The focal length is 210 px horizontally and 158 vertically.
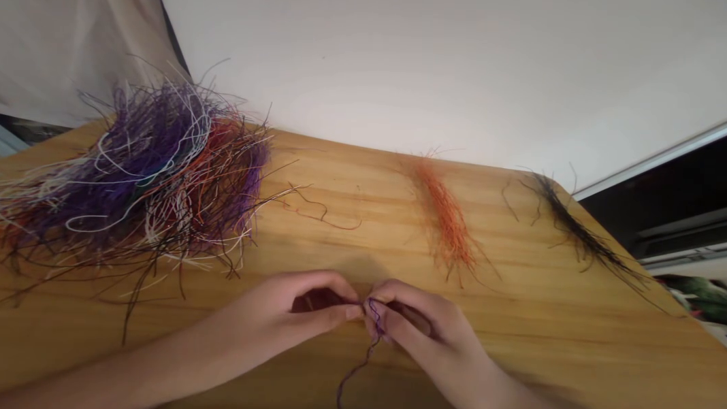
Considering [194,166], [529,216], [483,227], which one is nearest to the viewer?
[194,166]

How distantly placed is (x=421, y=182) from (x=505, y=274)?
0.21 metres

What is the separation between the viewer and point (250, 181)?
10.18 inches

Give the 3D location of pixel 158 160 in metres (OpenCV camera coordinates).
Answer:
(-0.213, -0.060, 0.206)

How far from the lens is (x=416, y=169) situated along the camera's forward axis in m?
0.41

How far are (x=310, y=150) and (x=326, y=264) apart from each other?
260mm

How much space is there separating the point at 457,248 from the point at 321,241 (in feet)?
0.58

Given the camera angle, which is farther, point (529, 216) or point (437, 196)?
point (529, 216)

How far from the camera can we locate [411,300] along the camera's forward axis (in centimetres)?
15.3

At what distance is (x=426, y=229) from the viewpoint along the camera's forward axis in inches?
11.92

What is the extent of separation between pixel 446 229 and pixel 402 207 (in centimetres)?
7.2

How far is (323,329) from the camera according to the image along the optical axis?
128 millimetres

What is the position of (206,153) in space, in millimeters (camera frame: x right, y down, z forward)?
(-194, -85, 252)

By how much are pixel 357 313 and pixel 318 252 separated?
98 millimetres

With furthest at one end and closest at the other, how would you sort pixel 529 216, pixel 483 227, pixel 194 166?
pixel 529 216 > pixel 483 227 > pixel 194 166

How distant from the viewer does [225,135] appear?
292 mm

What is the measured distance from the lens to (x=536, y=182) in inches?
17.82

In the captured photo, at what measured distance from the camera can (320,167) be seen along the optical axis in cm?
34.4

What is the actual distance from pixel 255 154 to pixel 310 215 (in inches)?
6.00

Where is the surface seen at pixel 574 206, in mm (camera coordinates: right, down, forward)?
(369, 6, 411)

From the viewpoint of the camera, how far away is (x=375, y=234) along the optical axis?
27.3 centimetres

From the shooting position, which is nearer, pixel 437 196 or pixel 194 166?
pixel 194 166
